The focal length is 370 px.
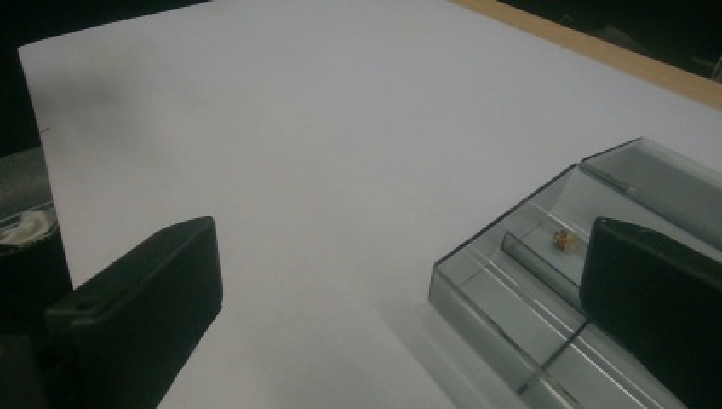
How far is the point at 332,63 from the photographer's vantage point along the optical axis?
405mm

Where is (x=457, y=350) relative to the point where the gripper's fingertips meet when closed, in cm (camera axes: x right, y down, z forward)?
(4.2, 7.0, 8.1)

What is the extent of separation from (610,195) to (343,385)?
186 mm

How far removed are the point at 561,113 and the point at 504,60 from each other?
0.106 metres

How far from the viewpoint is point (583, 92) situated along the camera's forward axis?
356 millimetres

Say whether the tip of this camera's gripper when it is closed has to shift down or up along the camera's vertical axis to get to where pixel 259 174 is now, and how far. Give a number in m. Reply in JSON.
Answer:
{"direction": "up", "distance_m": 0.029}

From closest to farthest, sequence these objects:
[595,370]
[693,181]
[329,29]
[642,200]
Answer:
[595,370]
[642,200]
[693,181]
[329,29]

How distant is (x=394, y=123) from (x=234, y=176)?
0.144 m

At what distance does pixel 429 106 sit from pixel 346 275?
0.639 ft

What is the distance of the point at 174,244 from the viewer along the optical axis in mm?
73

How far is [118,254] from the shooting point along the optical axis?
0.237 metres

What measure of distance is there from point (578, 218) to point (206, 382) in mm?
242

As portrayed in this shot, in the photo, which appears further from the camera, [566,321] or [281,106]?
[281,106]

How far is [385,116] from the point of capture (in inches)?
13.22

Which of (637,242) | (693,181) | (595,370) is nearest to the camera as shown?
(637,242)

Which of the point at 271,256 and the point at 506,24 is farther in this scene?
the point at 506,24

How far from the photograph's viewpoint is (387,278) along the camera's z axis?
0.732 ft

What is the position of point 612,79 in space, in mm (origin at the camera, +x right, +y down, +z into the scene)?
(255, -126, 372)

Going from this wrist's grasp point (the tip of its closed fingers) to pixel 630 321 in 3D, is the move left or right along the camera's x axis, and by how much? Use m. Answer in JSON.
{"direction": "right", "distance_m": 0.047}

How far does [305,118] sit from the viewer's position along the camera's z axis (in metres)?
0.336

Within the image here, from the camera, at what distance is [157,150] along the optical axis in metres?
0.308

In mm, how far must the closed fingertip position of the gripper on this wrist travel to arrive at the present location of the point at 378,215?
145

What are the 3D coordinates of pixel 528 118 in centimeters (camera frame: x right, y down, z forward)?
(15.0, -7.7, 33.0)

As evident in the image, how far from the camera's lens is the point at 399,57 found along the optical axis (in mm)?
413

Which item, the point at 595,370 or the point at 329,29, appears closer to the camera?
the point at 595,370

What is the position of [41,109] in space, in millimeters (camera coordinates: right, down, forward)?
(-306, -90, 353)

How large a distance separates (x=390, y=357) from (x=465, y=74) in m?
0.304
